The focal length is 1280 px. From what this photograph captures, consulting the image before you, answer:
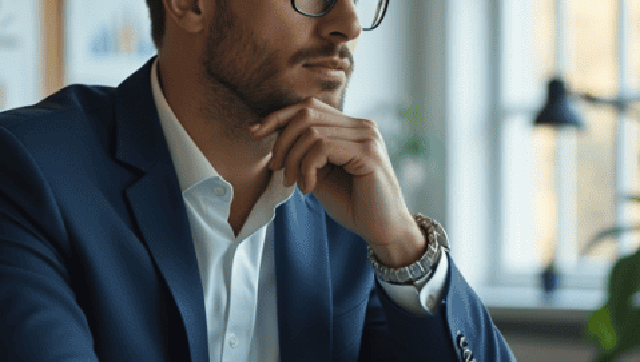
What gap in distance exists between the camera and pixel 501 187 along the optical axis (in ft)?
20.0

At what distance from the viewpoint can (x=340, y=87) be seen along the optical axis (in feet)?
5.69

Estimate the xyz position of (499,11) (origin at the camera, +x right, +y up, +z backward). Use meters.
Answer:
(0.85, 0.81, -6.11)

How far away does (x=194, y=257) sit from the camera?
1562mm

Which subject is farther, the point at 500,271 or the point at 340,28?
the point at 500,271

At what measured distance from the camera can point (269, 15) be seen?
67.1 inches

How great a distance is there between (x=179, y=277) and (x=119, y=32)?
4176 millimetres

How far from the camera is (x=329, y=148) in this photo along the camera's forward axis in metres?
1.62

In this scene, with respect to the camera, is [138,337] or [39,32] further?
[39,32]

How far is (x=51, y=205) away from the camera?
146 centimetres

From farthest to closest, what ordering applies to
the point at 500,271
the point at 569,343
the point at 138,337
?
the point at 500,271 > the point at 569,343 > the point at 138,337

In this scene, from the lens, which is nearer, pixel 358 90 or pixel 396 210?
pixel 396 210

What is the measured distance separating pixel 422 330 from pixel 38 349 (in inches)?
20.8

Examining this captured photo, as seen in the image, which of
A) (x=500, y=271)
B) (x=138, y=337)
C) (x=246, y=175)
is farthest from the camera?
(x=500, y=271)

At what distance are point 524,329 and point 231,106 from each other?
12.4 ft

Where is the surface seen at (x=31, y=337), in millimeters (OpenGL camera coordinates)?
(-298, -162, -1310)

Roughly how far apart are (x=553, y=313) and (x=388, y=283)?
3635 mm

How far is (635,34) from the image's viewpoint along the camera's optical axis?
5.48m

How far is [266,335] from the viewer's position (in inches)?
67.1

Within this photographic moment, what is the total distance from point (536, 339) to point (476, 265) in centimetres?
82

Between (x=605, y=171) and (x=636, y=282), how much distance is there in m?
1.75

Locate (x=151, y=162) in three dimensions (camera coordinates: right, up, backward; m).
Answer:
(-0.21, 0.02, -1.62)

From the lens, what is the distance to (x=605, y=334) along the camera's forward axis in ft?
13.1
